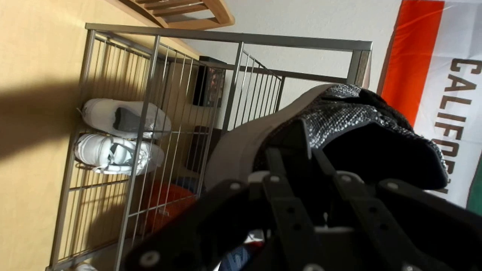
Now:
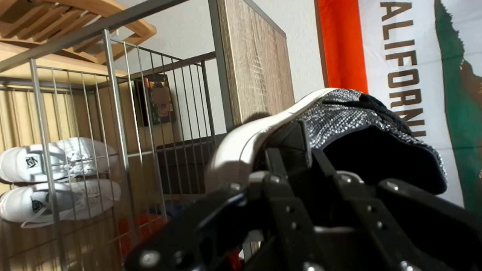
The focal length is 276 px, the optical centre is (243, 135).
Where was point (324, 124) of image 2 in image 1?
moved
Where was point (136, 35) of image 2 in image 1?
[215, 20]
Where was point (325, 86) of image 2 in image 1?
hidden
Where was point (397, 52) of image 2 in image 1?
[446, 125]
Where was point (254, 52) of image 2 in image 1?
hidden
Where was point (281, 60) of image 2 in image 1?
hidden
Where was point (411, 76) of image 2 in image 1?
[451, 150]
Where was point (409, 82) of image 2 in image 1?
[447, 155]
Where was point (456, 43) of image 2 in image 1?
out of view
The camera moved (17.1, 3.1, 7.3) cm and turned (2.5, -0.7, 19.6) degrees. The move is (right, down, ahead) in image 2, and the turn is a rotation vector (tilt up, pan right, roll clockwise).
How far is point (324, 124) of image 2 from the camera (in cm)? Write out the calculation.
Match in image 1: it moved, so can't triangulate
Estimated depth ≈ 17.6 cm
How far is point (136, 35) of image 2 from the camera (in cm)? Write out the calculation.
Match in image 1: (215, 20)
Lens distortion: small
Corrected for the turn = (215, 20) rotated by (-2.5, 0.7, -19.6) degrees = (184, 49)
Shift in x = 184 − 136 = 48 px
Pixels from centre = 184 − 243 = -59 px
Depth = (focal length × move right − pixels from centre × move ahead) / shift = (276 × 17.1 − (-59) × 7.3) / 48 = (4719.6 − (-430.7)) / 48 = 5150.3 / 48 = 107.3 cm
